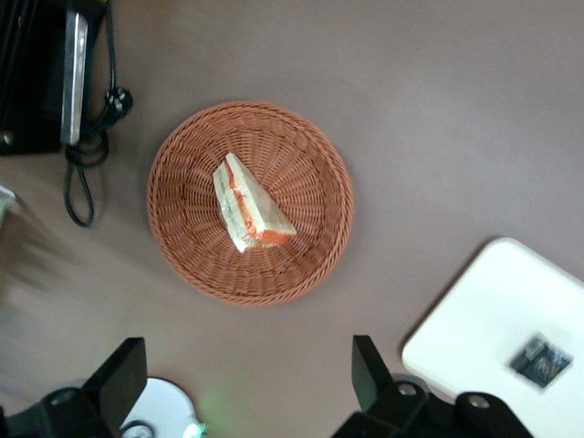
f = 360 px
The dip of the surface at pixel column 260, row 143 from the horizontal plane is 4 degrees.
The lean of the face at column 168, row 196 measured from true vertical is 31 degrees.
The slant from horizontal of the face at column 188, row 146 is 59 degrees.
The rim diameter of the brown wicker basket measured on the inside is 275 mm.
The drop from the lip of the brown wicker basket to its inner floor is 40 mm.
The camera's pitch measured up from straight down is 14 degrees.
